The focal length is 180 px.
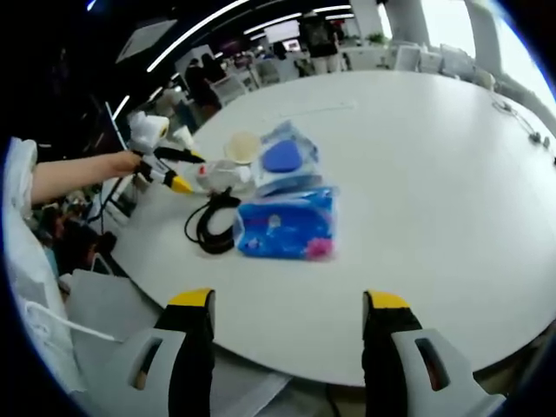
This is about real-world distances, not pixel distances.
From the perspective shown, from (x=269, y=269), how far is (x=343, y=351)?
131mm

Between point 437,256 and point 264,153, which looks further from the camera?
point 264,153

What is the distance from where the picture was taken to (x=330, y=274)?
194 millimetres

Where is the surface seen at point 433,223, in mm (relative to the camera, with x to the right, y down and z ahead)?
(188, 15, 181)

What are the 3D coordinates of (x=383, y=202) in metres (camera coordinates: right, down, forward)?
(0.131, -0.012, 0.227)

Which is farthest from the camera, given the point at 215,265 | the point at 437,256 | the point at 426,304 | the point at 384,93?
the point at 384,93

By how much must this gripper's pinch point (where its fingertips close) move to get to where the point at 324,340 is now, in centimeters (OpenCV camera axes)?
(2.6, 7.3, 2.2)

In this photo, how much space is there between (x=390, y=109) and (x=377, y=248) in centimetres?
40.1

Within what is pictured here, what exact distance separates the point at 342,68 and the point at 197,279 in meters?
3.135

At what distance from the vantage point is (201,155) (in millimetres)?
542

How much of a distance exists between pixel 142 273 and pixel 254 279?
11.43 inches

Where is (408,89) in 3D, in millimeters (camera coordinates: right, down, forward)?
(439, -441, 446)

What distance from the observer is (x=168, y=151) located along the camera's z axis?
0.335m

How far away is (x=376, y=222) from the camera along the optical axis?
21.3 centimetres

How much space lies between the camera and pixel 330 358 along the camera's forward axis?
0.443 ft

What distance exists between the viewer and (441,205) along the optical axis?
0.189 m

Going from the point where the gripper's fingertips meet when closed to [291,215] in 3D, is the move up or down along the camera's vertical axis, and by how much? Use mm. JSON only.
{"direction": "up", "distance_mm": 50}

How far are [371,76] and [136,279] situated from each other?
44.34 inches

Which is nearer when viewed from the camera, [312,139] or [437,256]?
[437,256]

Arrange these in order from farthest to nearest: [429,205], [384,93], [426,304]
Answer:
[384,93], [429,205], [426,304]

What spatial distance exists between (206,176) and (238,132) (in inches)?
11.76

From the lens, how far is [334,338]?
0.485 feet

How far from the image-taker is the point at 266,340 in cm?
16.5

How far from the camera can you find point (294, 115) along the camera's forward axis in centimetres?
49.9

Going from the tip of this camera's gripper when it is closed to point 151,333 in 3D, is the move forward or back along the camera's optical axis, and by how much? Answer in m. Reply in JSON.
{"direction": "back", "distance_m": 0.077}

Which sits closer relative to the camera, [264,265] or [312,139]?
[264,265]

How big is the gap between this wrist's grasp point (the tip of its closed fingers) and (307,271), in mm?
79
